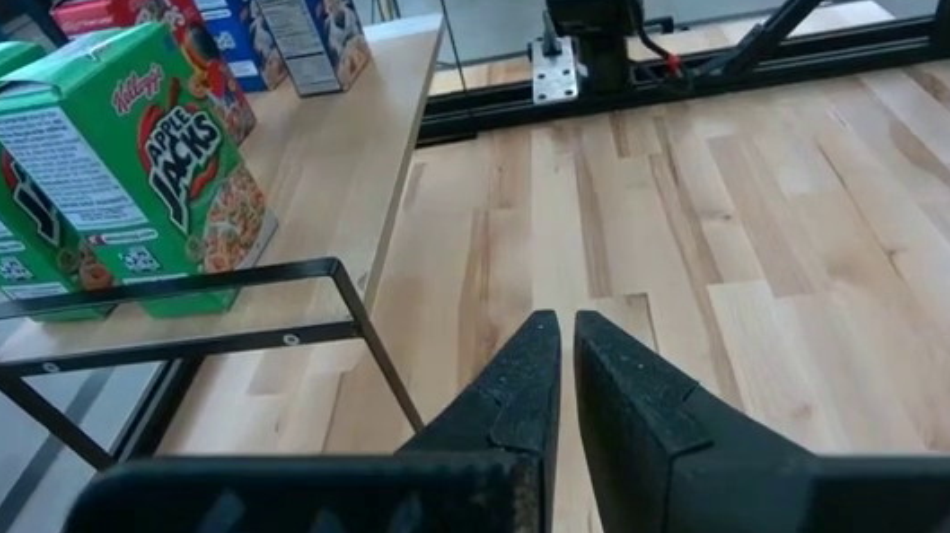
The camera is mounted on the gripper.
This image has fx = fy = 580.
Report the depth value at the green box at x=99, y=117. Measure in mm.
~224mm
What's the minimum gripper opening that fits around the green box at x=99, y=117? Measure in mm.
~82mm
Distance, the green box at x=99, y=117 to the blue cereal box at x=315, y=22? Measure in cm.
~25.4cm
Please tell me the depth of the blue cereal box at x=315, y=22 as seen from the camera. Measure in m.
~0.448m
